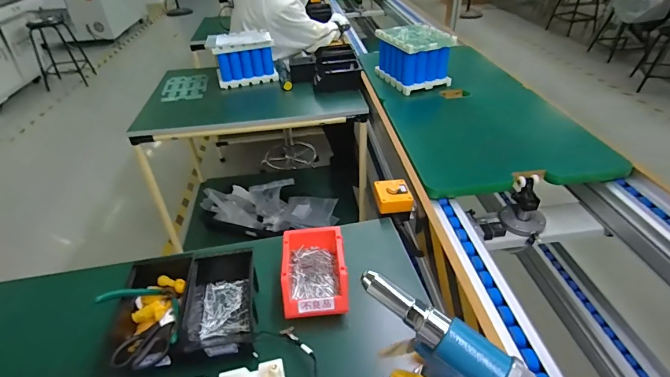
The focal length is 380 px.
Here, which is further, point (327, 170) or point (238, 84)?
point (327, 170)

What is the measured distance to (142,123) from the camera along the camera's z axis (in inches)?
55.70

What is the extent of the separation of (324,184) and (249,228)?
21.96 inches

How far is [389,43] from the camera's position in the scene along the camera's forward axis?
53.97 inches

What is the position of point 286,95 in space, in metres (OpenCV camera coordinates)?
(-0.201, -0.389, 1.579)

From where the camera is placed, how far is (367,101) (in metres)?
1.433

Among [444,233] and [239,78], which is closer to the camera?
[444,233]

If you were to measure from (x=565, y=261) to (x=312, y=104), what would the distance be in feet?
3.564

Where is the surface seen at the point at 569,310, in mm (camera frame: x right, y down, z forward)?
(732, 383, 1185)

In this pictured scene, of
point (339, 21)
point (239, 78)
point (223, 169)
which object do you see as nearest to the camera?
point (239, 78)

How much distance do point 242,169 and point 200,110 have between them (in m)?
1.318

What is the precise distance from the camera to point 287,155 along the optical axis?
8.506 feet

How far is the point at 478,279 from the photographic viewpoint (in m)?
0.691

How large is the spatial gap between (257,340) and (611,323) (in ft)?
3.500

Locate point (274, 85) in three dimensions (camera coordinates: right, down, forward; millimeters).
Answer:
(-260, -444, 1628)

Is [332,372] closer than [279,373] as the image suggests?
No

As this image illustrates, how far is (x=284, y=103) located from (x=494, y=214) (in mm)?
944

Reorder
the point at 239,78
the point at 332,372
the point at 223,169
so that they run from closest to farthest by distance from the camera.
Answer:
the point at 332,372 → the point at 239,78 → the point at 223,169

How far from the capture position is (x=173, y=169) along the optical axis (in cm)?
251.6

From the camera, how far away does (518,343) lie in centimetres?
60.0

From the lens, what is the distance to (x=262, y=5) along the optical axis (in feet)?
5.544

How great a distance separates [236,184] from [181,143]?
69.5 centimetres

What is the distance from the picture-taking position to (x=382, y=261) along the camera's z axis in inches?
31.39
